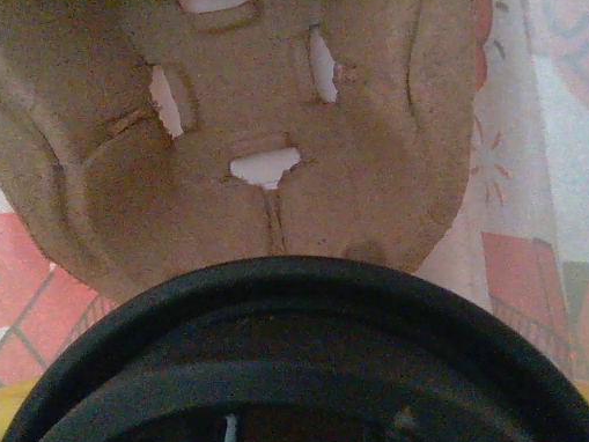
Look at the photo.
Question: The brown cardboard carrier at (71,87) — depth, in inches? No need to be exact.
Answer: I'd estimate 5 in.

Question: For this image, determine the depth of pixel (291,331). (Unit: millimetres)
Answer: It's 61 mm away.

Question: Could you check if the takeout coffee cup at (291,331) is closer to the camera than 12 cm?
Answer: Yes.

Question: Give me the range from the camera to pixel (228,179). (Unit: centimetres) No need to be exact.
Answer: Around 15 cm.

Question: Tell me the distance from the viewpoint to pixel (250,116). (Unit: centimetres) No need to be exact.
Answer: Looks like 14 cm.

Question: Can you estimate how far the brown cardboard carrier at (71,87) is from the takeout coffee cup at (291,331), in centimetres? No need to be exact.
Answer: ~9 cm

